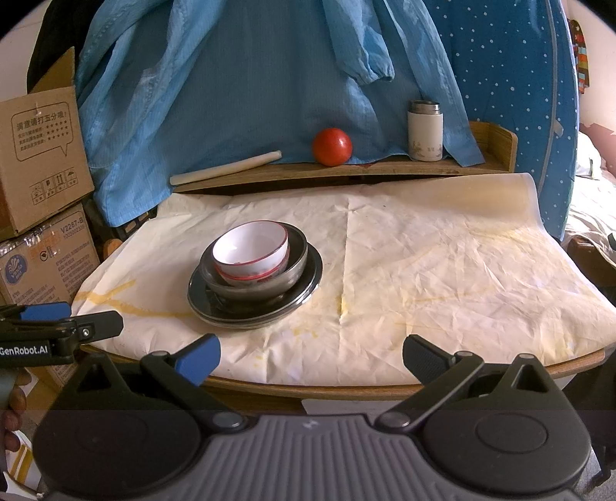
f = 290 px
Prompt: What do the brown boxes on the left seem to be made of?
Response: They seem to be made of cardboard.

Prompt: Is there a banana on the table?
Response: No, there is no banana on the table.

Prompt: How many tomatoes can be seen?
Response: One tomato

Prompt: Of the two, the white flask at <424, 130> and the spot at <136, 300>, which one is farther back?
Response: the white flask at <424, 130>

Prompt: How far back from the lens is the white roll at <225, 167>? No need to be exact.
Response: 522 mm

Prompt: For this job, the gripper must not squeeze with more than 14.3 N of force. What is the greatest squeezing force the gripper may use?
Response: 14.3 N

